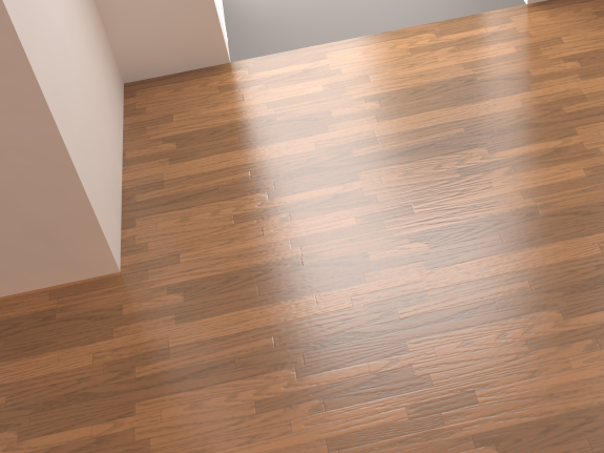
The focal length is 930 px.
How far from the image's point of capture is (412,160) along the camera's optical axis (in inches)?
131

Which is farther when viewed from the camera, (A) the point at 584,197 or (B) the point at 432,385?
(A) the point at 584,197

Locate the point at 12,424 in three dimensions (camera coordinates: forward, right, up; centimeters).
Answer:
(276, -83, -56)

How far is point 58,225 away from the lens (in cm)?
298

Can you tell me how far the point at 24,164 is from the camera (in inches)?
111

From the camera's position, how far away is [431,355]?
8.79 feet

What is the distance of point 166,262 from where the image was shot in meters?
3.14

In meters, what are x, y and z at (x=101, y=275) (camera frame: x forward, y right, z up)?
(3.15, -0.66, -0.16)

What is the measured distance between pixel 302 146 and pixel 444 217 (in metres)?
0.67

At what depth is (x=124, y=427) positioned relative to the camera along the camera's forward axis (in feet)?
8.81

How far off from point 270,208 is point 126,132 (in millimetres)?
794

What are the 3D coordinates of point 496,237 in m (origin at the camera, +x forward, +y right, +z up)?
(2.98, 0.63, -0.03)

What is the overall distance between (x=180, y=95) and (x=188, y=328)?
1267 mm

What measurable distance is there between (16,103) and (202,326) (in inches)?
33.3

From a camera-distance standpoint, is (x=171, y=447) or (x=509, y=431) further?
(x=171, y=447)

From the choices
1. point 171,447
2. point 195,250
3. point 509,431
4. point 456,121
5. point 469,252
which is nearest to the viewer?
point 509,431

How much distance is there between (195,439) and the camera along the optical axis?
8.57 feet

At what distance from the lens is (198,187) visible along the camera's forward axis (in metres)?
3.40

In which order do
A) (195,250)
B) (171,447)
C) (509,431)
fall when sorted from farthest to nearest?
1. (195,250)
2. (171,447)
3. (509,431)

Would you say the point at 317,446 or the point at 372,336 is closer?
the point at 317,446

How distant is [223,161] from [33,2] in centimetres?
96

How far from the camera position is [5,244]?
118 inches

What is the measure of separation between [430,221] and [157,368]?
0.99m
